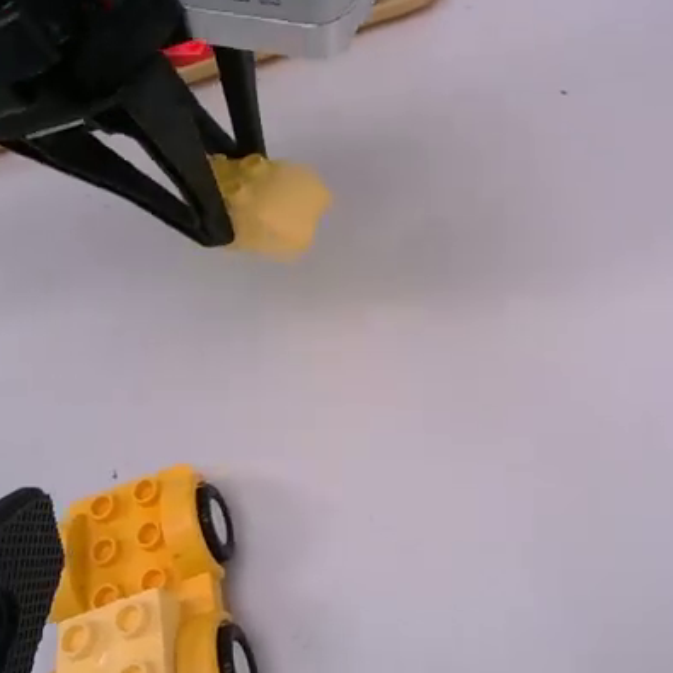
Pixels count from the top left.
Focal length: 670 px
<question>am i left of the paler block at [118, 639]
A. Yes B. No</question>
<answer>B.</answer>
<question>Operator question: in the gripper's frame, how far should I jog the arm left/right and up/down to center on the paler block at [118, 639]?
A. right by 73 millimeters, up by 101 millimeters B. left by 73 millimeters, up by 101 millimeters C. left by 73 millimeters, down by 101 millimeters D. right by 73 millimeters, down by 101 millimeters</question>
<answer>C.</answer>
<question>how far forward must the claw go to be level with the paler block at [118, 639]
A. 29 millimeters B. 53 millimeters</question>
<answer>B.</answer>
